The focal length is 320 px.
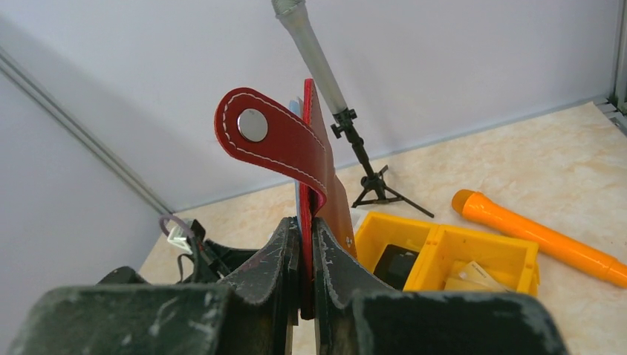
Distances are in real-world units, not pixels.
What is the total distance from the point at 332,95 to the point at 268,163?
0.47 metres

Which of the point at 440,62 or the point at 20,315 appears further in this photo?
the point at 20,315

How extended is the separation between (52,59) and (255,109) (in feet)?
3.01

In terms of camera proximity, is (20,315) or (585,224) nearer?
(585,224)

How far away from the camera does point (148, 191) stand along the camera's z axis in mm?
1011

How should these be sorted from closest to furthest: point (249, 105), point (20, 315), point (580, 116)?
point (249, 105) < point (580, 116) < point (20, 315)

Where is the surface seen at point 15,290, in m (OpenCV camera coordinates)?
(-0.644, 0.244, 0.686)

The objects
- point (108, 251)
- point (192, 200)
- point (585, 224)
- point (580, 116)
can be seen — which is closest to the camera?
point (585, 224)

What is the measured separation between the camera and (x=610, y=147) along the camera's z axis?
1.680 feet

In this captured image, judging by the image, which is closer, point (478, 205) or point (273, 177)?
point (478, 205)

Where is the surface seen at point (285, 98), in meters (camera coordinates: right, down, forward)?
(-0.063, -0.178, 0.726)

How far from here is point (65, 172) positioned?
830 millimetres

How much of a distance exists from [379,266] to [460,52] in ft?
1.39

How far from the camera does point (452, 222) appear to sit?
54.5 centimetres

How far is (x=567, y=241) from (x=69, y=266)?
3.328 ft

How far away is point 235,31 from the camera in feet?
2.11

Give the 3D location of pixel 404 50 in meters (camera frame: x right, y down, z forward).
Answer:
(0.174, -0.242, 0.615)

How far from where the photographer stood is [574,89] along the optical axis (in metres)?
0.61

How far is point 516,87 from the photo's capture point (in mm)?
626

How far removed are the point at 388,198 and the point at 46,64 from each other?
0.86m

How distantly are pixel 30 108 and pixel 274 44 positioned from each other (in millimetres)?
651

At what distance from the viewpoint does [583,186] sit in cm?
48.6

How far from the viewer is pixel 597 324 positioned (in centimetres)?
36.1
